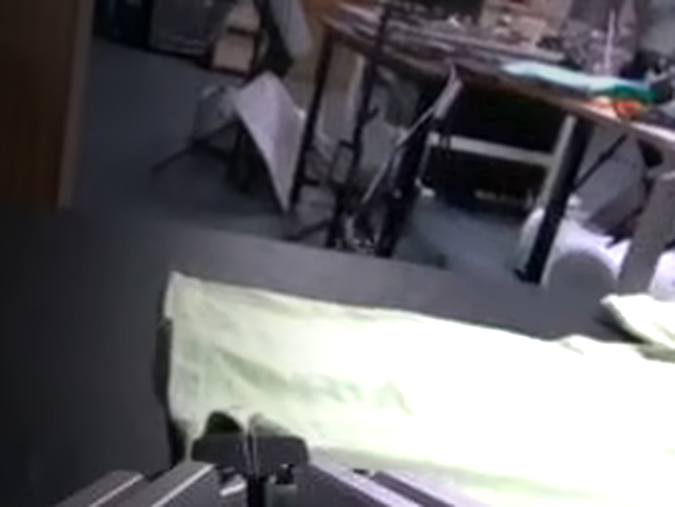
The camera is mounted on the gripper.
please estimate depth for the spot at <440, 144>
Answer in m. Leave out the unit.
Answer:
4.16
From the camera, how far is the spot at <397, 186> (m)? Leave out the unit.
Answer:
2.40
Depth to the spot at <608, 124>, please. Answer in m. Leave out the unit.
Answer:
1.78
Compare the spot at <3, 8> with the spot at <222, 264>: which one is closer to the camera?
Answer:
spot at <222, 264>
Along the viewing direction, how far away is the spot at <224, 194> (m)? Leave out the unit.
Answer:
3.32
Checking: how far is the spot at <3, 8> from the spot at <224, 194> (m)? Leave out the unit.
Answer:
2.23
